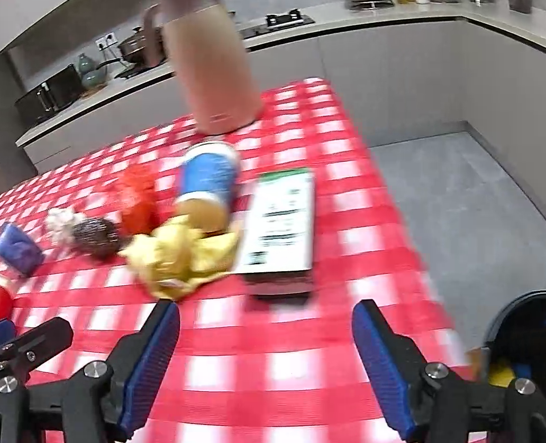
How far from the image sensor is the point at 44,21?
58.78 inches

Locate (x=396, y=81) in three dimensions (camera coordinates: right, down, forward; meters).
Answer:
(0.706, -0.791, 1.628)

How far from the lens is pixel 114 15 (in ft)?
5.63

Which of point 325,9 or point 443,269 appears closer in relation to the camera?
point 443,269

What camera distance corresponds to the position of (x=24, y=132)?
75.60 inches

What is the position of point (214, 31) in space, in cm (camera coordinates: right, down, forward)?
(-8.5, -27.9, 41.3)

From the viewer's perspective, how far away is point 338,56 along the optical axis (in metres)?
1.54

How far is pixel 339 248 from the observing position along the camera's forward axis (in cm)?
27.6

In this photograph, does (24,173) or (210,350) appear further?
(24,173)

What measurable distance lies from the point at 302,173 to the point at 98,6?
2.33m

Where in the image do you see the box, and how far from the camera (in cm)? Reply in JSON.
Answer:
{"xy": [282, 226], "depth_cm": 26.3}

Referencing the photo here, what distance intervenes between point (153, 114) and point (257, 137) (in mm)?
1495

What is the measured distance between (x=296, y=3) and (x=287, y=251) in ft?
6.92

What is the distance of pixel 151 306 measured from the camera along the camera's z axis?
11.03 inches

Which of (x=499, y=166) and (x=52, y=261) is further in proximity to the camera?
(x=499, y=166)

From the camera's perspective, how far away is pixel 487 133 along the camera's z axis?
1533 mm

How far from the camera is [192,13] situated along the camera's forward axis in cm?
39.1

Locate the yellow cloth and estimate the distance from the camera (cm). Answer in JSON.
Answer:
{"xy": [176, 258], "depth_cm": 27.1}

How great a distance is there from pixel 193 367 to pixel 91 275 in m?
0.20
